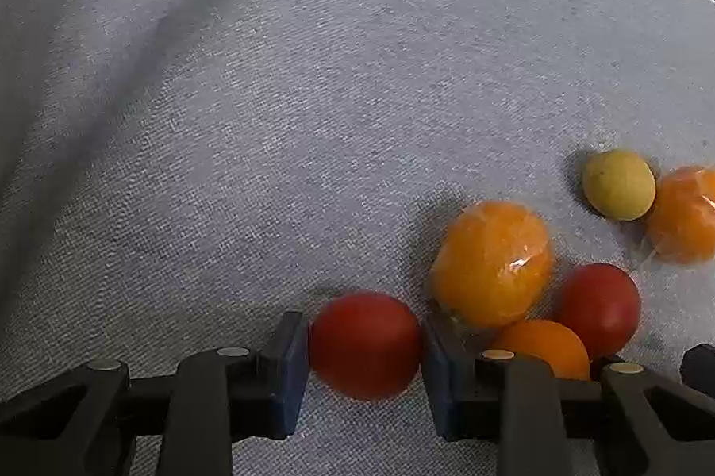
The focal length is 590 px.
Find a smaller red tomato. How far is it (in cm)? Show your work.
Location: (364, 339)
Edge pixels: (365, 292), (365, 399)
Apparent size = 399 - 292 = 107 px
Real size ~ 2.7 cm
Distance from the camera = focal length * real size / apparent size = 590 * 2.7 / 107 = 14.9 cm
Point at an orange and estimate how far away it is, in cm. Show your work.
Location: (492, 268)
Edge pixels: (468, 324), (518, 205)
Apparent size = sqrt((518 - 468)**2 + (324 - 205)**2) = 129 px
Real size ~ 3.9 cm
Distance from the camera = focal length * real size / apparent size = 590 * 3.9 / 129 = 17.8 cm
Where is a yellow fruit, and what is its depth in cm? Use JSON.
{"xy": [620, 186], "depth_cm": 20.6}
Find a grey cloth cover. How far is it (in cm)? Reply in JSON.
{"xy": [90, 78], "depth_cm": 18.8}
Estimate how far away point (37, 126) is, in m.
0.178
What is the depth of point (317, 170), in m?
0.193
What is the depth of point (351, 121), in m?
0.204
